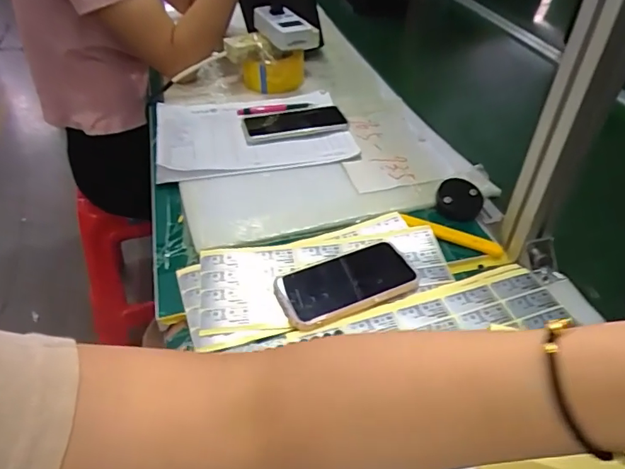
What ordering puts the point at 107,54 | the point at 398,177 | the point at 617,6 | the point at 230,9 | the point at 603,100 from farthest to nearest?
the point at 230,9 > the point at 107,54 > the point at 398,177 > the point at 603,100 > the point at 617,6

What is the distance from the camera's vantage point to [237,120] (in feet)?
2.578

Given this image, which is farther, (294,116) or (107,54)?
(107,54)

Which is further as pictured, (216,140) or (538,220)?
(216,140)

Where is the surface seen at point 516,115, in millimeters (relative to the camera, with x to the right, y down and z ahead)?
(552, -323, 1315)

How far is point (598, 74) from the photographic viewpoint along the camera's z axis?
41.4 centimetres

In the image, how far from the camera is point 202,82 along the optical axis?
920mm

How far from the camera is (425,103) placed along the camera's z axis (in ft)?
4.713

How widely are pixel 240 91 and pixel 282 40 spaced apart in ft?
0.409

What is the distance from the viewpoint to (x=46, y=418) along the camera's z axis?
0.204m

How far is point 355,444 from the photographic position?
0.229m

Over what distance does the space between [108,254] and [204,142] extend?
0.557 m

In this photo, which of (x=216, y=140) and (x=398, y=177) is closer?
(x=398, y=177)

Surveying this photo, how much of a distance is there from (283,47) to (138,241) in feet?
3.324

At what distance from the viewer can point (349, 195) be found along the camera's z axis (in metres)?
0.645

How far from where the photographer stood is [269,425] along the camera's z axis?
0.780ft

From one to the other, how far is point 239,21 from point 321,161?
0.512m

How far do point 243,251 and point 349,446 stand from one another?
1.194 feet

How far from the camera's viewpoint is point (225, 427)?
23.7 centimetres

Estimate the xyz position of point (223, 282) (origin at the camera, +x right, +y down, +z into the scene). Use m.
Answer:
(-0.098, 0.052, 0.531)

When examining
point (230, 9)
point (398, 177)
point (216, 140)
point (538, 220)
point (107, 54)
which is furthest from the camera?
point (230, 9)

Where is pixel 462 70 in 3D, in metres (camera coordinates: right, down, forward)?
(0.411, -0.450, 1.332)

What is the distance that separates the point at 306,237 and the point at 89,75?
23.78 inches
